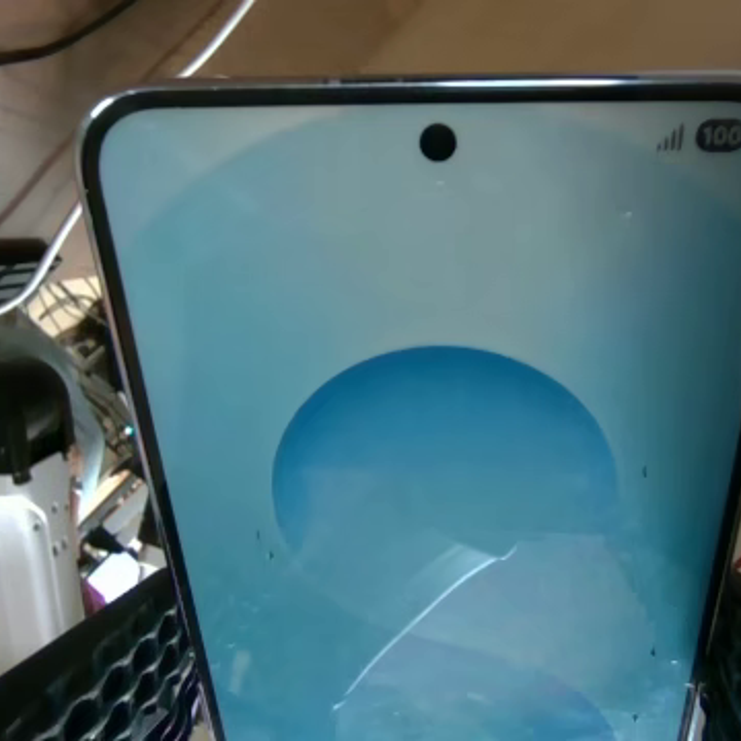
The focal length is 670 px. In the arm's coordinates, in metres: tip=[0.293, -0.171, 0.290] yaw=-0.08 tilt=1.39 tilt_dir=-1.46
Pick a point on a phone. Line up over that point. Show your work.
Phone: pixel (445, 274)
Where the gripper would land: (432, 608)
Error right in the image ≈ 0.035 m
Error up in the image ≈ 0.014 m
Image right, in the arm's axes = (cos(yaw), sin(yaw)) = (cos(-0.08), sin(-0.08)) = (0.997, -0.080)
Image up, in the arm's axes = (-sin(yaw), cos(yaw)) = (0.080, 0.997)
Move = error right × image right + error up × image up = 0.035 × (0.997, -0.080) + 0.014 × (0.080, 0.997) = (0.036, 0.011) m
Target = tip + move = (0.293, -0.171) + (0.036, 0.011) = (0.329, -0.160) m
Distance to move = √(0.036² + 0.011²) = 0.038 m
Lined up before the move (within 0.02 m)? 0.038 ≥ 0.02, so no
